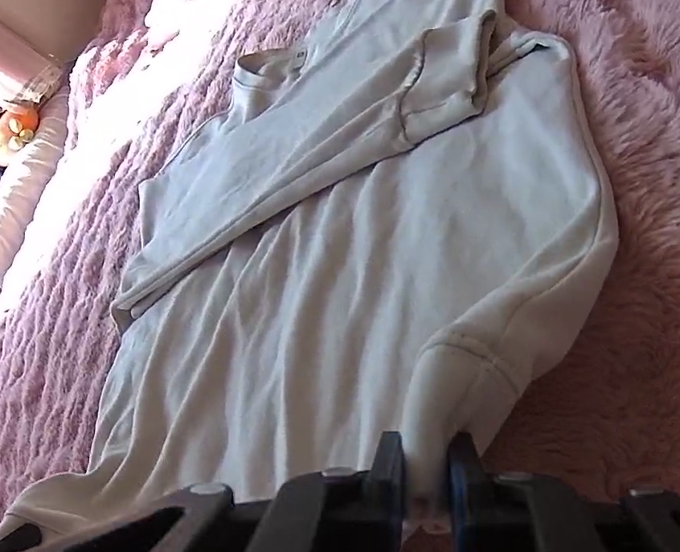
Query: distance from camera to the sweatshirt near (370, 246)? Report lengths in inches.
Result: 13.6 inches
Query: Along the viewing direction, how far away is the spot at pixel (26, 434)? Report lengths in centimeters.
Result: 70.7 centimeters
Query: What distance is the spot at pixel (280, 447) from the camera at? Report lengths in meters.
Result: 0.312 meters
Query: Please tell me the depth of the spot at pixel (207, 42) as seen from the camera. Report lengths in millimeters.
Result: 1042 millimeters
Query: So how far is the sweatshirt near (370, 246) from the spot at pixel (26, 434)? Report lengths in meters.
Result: 0.612 meters
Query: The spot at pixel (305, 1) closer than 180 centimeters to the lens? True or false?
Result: true
